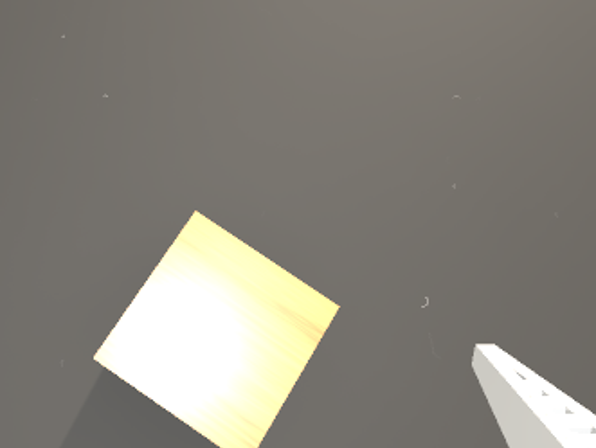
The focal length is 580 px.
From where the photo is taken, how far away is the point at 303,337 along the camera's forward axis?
199 mm

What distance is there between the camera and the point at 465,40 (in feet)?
1.019

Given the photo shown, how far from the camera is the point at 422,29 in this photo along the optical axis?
0.306 meters

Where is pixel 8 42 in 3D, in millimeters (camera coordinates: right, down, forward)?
(-138, -86, 256)

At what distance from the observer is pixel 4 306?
233mm

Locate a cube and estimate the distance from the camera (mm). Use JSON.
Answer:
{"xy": [218, 337], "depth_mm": 193}

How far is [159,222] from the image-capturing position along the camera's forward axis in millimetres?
255

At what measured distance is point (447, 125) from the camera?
0.976 ft

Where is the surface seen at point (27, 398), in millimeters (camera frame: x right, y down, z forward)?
(-110, 71, 228)

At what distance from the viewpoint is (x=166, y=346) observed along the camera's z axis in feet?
0.619

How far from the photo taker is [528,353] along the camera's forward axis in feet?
0.922
